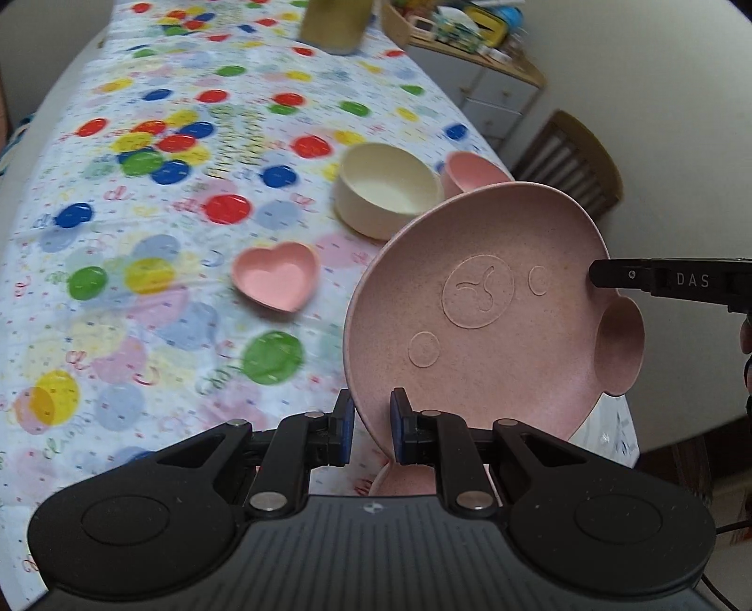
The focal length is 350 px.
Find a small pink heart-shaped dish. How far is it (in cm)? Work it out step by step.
Location: (278, 278)
Edges: (235, 258), (316, 287)
Size in the image = √((316 - 235)² + (287 - 258)²) = 86 px
True size ≈ 7.5 cm
Distance from the camera = focal length × true size / size in the image = 350 × 7.5 / 86 = 30.5 cm
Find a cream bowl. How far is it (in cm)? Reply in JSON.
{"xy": [388, 193], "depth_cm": 39.7}
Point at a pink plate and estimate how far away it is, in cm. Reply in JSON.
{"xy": [475, 320], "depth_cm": 18.4}
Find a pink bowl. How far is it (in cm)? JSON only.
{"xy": [470, 172], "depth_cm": 43.3}
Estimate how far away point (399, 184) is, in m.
0.39
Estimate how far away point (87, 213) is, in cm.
26.8
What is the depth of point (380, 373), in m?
0.16
